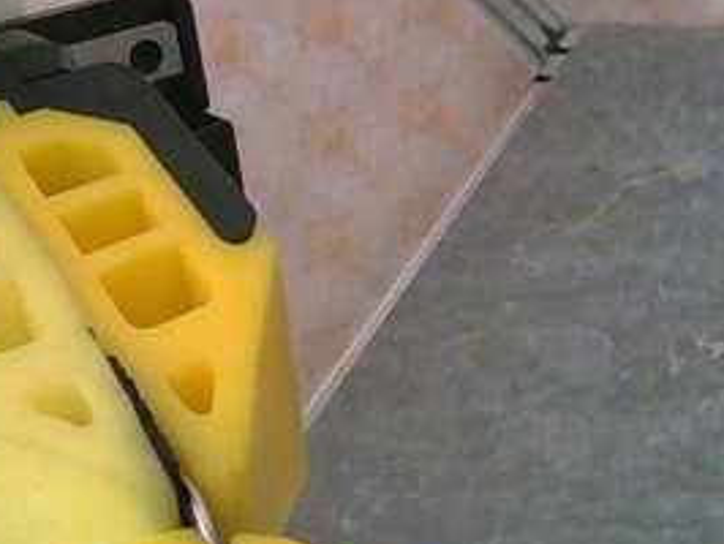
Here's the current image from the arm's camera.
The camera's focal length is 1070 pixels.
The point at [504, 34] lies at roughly 0.937 m from the camera.
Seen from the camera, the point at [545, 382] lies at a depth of 0.672 m.
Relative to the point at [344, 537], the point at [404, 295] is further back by 0.114 m.
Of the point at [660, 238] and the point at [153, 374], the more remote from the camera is the point at [660, 238].
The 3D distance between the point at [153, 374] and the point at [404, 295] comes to 0.740 m.
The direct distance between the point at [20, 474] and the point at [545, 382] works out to 0.597 m.
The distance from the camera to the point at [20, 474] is 0.094 m.
